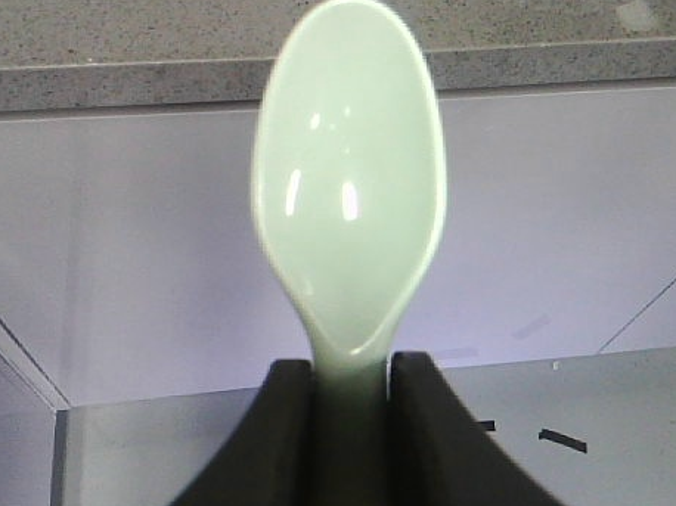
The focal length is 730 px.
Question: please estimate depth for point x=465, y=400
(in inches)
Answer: About 49.0 in.

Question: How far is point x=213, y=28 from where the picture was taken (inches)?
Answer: 18.7 in, roughly.

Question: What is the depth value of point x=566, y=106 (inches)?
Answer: About 22.1 in from the camera.

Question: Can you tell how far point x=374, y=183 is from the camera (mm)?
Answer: Maybe 123 mm.

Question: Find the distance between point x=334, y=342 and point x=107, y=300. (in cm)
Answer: Straight line: 69.6 cm.

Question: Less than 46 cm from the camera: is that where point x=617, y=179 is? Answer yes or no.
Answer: no

